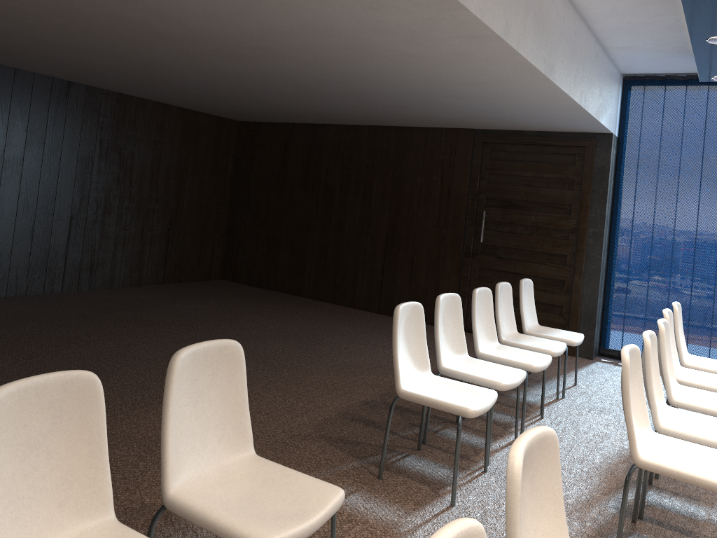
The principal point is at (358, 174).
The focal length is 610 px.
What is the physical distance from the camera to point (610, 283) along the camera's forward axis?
6755 mm

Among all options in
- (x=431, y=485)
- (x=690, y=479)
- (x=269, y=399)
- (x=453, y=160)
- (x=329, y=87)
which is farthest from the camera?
(x=453, y=160)

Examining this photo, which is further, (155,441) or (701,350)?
(701,350)

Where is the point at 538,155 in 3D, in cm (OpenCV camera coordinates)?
(209, -21, 713)

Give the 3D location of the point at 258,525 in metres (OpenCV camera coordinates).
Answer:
(-0.30, 1.04, 1.82)

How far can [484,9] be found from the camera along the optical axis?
3.24 metres

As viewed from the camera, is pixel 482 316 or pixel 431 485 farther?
pixel 482 316

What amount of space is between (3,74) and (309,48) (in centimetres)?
406

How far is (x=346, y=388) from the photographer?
473 centimetres

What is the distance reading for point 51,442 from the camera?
1.69m

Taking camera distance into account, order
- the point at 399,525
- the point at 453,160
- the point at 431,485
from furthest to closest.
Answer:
1. the point at 453,160
2. the point at 431,485
3. the point at 399,525

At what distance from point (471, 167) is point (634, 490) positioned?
4.47m

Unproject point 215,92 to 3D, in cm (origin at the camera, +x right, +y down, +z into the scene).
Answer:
(-159, -90, 681)

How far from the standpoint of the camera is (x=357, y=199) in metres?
8.29

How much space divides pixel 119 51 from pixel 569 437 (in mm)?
4504

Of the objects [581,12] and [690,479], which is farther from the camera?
[581,12]

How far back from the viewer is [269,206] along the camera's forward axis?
9080 mm

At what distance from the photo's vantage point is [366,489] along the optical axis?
3.12 meters

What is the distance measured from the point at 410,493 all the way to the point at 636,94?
17.3 ft

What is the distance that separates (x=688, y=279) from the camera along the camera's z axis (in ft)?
21.0

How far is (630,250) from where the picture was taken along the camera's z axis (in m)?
6.67

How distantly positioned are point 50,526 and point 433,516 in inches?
73.3

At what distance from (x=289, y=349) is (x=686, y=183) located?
444 cm
